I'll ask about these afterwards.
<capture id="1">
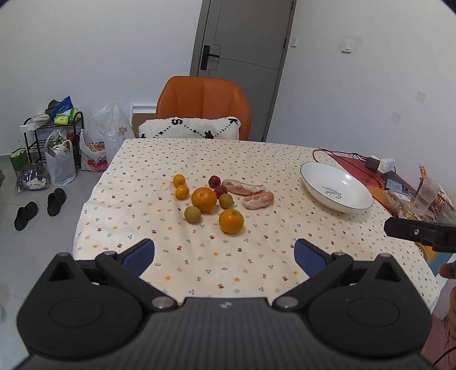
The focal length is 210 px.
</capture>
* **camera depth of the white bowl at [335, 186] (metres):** 0.5
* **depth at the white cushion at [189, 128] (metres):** 0.9
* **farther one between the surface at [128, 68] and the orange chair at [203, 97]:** surface at [128, 68]
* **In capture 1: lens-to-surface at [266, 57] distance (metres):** 1.7
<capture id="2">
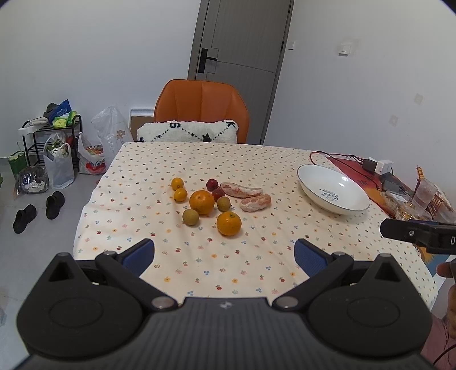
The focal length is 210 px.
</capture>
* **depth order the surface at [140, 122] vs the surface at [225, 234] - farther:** surface at [140, 122]
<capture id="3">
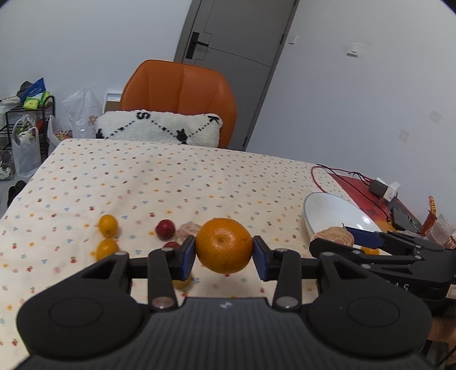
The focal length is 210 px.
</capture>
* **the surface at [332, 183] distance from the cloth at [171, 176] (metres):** 0.4
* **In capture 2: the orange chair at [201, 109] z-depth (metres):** 1.0
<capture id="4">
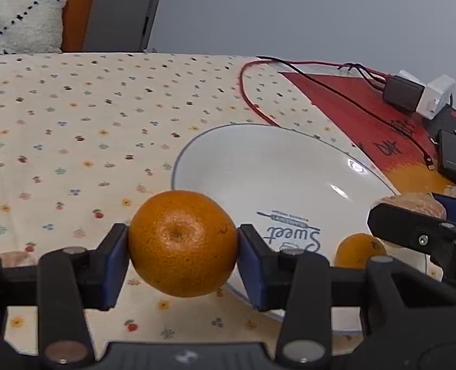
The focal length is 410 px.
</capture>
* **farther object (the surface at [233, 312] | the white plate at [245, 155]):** white plate at [245, 155]
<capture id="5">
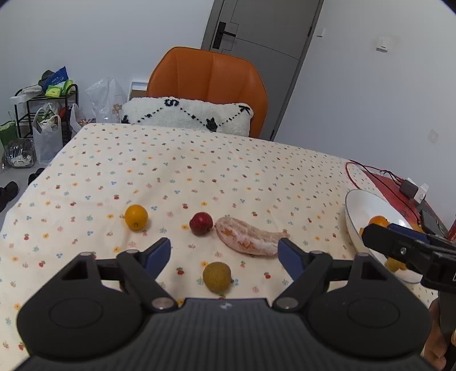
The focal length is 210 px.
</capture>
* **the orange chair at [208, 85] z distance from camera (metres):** 0.8
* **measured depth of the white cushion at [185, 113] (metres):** 0.7
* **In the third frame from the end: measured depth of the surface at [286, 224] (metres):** 0.3
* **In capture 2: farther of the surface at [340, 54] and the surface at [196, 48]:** surface at [196, 48]
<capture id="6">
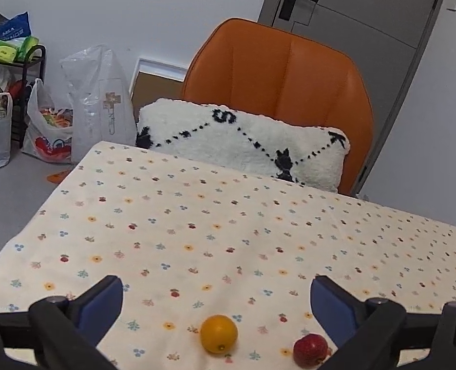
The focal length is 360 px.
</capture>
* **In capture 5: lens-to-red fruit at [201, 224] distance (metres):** 0.2
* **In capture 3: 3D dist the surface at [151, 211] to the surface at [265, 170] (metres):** 0.3
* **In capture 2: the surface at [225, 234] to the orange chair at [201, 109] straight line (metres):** 0.9
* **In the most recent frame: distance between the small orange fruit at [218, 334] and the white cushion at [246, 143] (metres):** 0.5
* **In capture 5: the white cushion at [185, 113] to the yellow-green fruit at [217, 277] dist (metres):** 0.6
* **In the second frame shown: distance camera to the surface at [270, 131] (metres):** 2.1
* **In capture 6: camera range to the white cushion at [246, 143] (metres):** 0.7
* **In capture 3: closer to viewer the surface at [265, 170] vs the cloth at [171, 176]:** cloth at [171, 176]
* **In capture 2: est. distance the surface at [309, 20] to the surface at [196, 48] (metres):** 1.0
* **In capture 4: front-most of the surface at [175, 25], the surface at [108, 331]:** surface at [108, 331]
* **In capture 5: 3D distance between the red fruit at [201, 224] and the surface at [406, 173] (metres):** 1.0
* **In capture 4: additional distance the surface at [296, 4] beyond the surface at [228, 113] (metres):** 0.7
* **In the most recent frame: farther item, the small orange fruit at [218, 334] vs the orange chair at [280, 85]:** orange chair
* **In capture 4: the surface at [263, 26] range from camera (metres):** 1.3
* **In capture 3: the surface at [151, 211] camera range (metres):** 0.3
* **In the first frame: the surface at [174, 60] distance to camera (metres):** 1.6
